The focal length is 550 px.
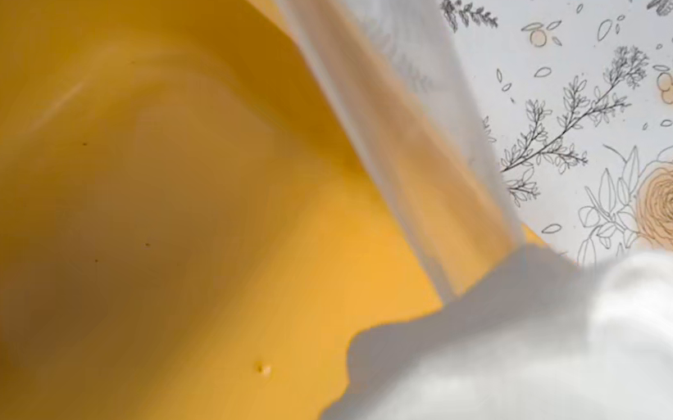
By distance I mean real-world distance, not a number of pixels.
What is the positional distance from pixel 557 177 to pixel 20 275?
0.642ft

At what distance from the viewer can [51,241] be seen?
20.9 cm

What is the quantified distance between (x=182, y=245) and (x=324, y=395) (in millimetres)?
71

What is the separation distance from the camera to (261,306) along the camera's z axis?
20.8 centimetres

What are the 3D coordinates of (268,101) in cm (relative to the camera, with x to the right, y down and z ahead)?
(-2.2, -3.7, 20.9)

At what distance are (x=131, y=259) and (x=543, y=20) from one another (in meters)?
0.182

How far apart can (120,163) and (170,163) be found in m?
0.016

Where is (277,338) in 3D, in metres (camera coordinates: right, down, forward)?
(-0.018, 0.043, 0.207)

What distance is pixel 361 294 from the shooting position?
209mm

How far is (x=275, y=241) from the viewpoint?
0.689 ft

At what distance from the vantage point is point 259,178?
212 mm

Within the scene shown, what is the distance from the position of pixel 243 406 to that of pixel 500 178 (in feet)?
0.403

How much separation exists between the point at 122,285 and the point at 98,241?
0.016 metres

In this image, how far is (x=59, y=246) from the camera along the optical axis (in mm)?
209

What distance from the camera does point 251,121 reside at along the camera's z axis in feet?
0.700

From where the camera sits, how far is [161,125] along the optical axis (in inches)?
8.39

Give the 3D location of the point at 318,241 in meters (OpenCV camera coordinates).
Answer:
(-0.004, 0.011, 0.211)

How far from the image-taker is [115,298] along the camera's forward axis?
20.8 cm
